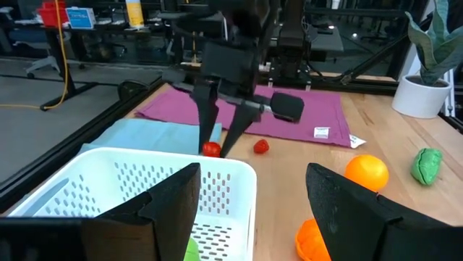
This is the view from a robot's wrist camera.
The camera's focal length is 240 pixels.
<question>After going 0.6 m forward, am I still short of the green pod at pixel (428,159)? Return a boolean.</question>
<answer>False</answer>
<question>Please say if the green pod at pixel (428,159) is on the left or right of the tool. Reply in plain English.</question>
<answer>To reach the green pod at pixel (428,159), the hand has to go right.</answer>
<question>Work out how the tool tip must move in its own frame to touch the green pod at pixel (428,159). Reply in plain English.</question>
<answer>In the end effector's own frame, reaching the green pod at pixel (428,159) takes a move of 0.293 m right, 0.107 m down and 0.231 m forward.</answer>
